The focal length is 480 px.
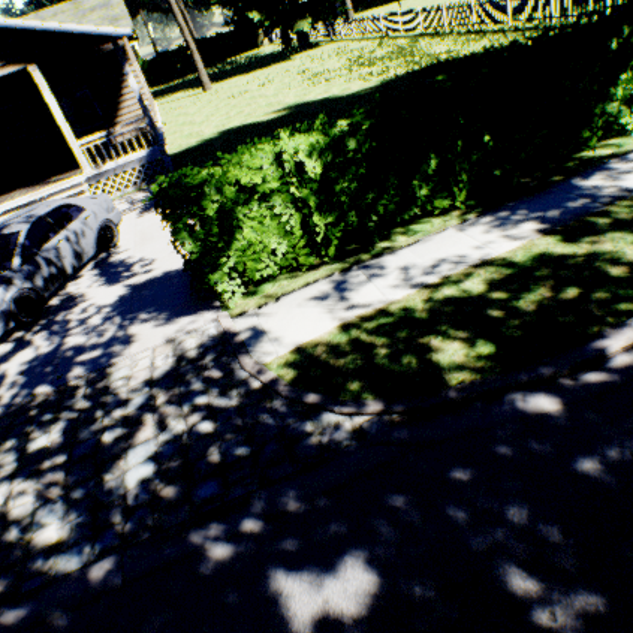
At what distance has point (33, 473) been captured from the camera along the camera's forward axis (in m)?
5.68

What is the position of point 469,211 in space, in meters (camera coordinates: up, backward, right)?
(1.78, -8.07, 2.54)

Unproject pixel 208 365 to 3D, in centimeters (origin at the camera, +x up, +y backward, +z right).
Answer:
(-65, -650, -147)

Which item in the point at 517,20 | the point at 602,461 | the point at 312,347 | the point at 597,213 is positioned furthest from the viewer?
the point at 517,20

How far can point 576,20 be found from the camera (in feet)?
27.0

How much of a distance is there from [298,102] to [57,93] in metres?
9.77

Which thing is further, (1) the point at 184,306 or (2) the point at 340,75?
(2) the point at 340,75

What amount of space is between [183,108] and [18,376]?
26.5 m

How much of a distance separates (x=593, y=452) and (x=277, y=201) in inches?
195

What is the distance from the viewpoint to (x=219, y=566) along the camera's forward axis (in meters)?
4.23

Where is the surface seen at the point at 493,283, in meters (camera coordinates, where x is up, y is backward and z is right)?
(0.44, -6.18, 2.21)

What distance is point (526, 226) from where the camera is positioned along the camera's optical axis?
7041 millimetres

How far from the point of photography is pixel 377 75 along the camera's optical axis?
1934 centimetres

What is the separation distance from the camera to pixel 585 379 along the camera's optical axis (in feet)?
15.8

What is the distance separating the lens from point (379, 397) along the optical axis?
517 centimetres

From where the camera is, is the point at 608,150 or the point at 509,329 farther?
the point at 608,150

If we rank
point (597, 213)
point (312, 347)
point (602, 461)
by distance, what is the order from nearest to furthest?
1. point (602, 461)
2. point (312, 347)
3. point (597, 213)

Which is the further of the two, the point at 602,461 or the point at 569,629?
the point at 602,461

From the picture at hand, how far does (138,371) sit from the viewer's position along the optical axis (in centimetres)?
688

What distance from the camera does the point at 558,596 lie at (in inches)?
137

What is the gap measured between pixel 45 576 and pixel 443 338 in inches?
183

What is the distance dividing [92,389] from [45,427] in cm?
74

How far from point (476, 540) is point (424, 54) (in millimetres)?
21539
